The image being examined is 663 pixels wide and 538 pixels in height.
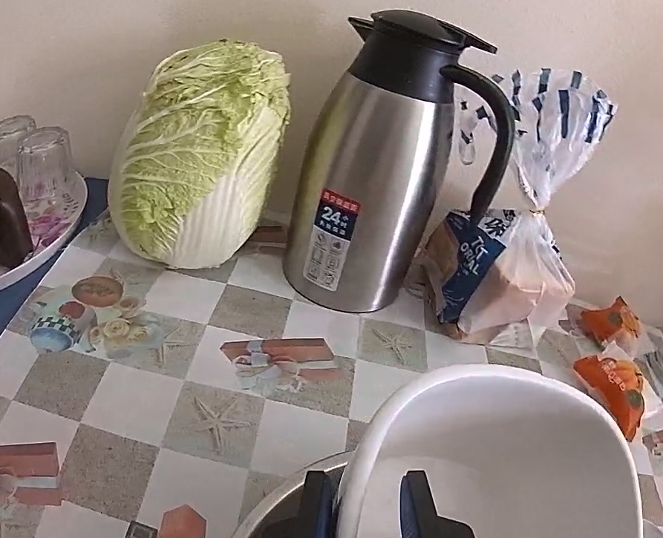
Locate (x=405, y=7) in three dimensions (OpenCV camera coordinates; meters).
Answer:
(0.067, -0.267, 0.399)

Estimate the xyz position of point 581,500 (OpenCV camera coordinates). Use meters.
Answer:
(0.088, 0.077, 0.126)

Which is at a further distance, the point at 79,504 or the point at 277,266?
the point at 277,266

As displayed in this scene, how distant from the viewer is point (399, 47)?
0.317 metres

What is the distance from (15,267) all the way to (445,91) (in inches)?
16.39

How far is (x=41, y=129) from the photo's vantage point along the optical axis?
17.06 inches

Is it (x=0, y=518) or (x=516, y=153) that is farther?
(x=516, y=153)

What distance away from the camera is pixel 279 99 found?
13.64 inches

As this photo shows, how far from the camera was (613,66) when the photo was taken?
0.393 m

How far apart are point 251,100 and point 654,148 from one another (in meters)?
0.448

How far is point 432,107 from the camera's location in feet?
1.120

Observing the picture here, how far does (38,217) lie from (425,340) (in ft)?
1.454

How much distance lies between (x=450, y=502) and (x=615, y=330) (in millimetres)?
437

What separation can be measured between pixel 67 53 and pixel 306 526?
22.63 inches

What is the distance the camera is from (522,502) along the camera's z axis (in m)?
0.144

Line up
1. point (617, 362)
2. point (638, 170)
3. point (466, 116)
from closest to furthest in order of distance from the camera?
point (466, 116) < point (617, 362) < point (638, 170)

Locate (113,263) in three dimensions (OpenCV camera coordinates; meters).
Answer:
(-0.216, -0.015, 0.420)

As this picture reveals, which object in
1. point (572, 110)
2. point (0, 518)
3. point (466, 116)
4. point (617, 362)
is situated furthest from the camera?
point (617, 362)

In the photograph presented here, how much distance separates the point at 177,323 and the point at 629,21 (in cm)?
54.6

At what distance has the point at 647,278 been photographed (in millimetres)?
531

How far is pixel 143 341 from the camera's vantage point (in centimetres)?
35.3

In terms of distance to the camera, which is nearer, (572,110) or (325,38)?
(572,110)

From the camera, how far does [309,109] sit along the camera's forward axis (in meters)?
0.475
